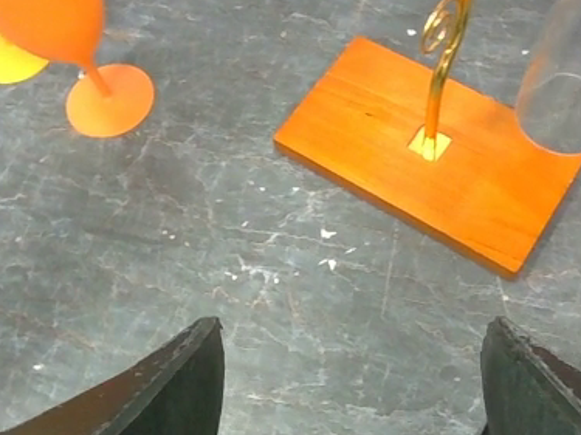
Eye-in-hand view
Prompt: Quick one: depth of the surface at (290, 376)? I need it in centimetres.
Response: about 46.0 cm

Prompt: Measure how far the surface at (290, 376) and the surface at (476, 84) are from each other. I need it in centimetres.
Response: about 28.2 cm

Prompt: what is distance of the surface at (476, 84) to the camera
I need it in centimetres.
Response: about 54.7 cm

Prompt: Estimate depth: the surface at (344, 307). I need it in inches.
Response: about 18.8 in

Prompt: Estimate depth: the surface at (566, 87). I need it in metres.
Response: about 0.319 m

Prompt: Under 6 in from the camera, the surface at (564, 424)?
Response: yes

